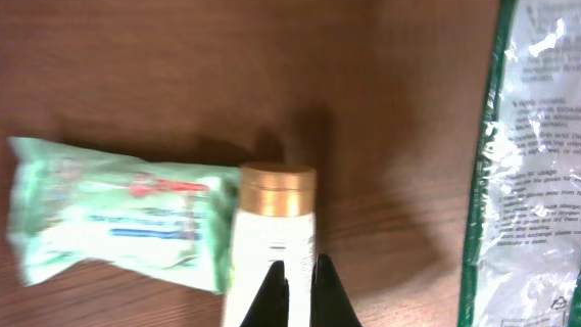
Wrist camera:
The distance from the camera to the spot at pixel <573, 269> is 12.5 inches.
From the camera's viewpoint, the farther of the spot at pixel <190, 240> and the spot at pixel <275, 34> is the spot at pixel <275, 34>.
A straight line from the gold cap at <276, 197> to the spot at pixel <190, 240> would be 2.2 inches long.
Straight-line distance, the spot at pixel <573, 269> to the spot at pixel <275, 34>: 13.9 inches.
